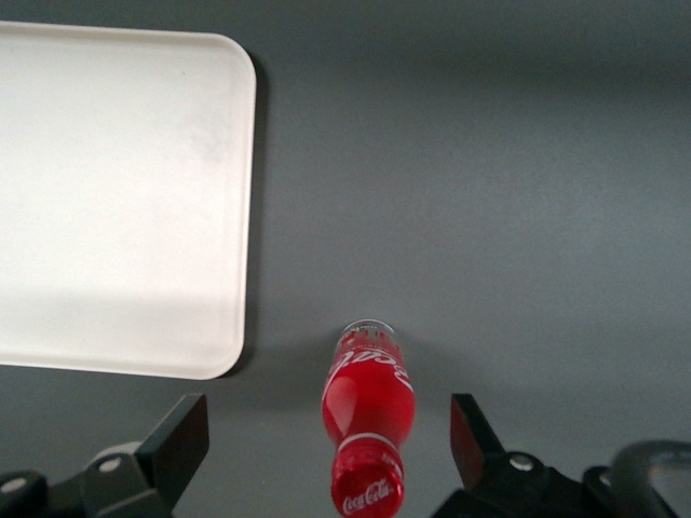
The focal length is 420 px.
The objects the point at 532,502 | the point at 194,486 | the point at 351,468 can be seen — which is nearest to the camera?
the point at 532,502

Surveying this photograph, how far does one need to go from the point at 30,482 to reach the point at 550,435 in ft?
1.157

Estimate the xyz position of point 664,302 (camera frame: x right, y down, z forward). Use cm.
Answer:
(25.0, 3.5, 32.8)

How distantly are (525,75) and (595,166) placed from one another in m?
0.090

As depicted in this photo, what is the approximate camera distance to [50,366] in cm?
34.0

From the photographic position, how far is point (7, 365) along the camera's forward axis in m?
0.341

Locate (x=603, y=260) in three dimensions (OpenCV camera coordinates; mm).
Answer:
(200, 1, 327)

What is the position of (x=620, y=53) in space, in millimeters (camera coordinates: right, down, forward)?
(207, -158, 316)

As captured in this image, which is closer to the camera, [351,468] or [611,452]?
[351,468]

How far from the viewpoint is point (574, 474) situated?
34.0cm

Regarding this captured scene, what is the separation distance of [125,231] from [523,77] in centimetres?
33.5

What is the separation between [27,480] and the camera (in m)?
0.092

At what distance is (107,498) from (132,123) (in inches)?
12.37

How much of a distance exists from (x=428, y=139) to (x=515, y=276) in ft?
0.420

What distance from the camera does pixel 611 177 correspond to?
12.69 inches

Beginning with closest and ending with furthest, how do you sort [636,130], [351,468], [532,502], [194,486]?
[532,502] → [351,468] → [636,130] → [194,486]

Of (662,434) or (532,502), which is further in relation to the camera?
(662,434)

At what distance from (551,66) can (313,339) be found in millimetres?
282

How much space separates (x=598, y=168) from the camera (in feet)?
1.056

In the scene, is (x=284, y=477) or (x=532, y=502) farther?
(x=284, y=477)

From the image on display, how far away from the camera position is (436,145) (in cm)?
32.3

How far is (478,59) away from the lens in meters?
0.318

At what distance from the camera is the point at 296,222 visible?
1.079ft
